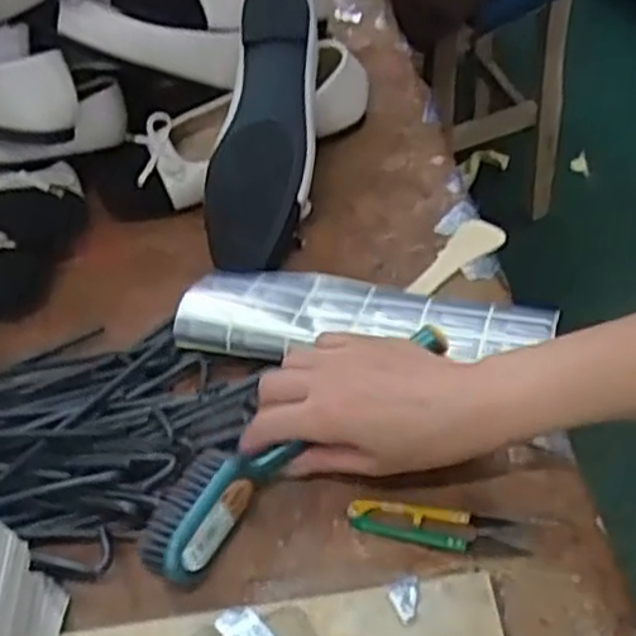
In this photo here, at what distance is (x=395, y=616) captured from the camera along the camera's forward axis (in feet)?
1.423

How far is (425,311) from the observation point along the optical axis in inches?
21.66

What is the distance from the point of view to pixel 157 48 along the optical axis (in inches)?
27.03

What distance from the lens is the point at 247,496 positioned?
18.78 inches

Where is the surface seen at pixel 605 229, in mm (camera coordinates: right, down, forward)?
(635, -194, 1868)

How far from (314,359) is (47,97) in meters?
0.324

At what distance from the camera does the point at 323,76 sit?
0.708m

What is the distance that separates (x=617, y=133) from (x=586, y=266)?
0.346 metres

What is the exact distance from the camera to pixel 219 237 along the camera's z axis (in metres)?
0.637

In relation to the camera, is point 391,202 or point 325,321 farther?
point 391,202

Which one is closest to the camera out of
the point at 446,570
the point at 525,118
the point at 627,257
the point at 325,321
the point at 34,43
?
the point at 446,570

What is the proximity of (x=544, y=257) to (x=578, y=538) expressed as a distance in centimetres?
151.0

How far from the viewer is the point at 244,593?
0.469m

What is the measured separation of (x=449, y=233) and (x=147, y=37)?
28.9cm

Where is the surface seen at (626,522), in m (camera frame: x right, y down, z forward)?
(0.464, 0.309, 1.248)

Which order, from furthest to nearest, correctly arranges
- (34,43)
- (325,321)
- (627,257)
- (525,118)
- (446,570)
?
(627,257), (525,118), (34,43), (325,321), (446,570)

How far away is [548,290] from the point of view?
1962mm

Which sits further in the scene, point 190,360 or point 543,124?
point 543,124

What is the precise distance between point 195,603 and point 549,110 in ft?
4.116

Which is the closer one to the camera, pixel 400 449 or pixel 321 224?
pixel 400 449

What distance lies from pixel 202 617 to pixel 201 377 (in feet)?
0.569

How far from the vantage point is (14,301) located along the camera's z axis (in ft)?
2.150

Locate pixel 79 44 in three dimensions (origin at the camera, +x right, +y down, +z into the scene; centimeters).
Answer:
(-18.9, -21.5, 66.7)
